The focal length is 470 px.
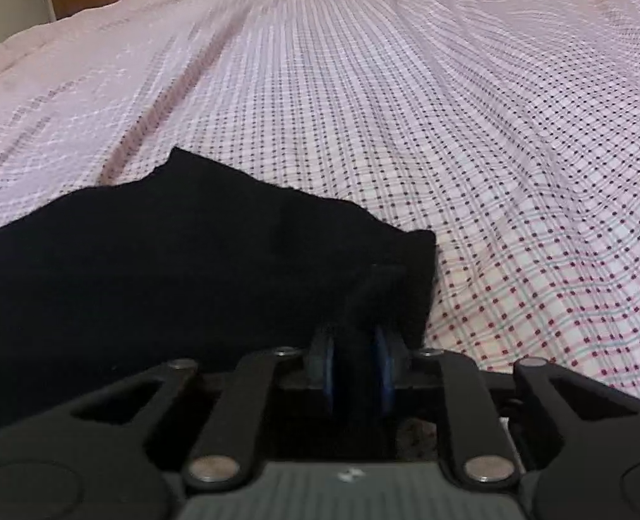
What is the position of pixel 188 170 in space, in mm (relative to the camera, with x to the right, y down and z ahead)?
(-73, -48, 246)

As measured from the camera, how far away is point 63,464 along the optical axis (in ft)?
0.180

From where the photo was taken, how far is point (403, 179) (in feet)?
0.691

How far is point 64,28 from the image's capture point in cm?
93.5

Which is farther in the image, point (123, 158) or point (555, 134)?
point (123, 158)

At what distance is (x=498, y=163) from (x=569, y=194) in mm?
40

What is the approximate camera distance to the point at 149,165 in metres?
0.272

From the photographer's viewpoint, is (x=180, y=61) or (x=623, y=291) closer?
(x=623, y=291)

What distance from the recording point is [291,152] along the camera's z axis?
9.93 inches

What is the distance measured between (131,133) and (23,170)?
10.4cm

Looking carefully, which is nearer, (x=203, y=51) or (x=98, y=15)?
(x=203, y=51)

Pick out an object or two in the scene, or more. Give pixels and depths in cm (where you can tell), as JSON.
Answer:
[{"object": "bedsheet", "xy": [566, 115], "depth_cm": 22.7}, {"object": "garment", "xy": [124, 286]}]

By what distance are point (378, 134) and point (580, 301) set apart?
15.0 cm

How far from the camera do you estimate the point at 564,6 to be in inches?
15.78

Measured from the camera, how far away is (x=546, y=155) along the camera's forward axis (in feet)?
0.666

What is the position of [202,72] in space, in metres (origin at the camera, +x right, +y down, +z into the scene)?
(-0.111, -0.170, 0.394)

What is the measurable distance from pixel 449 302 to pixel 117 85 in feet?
1.373

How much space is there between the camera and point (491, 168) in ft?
0.668
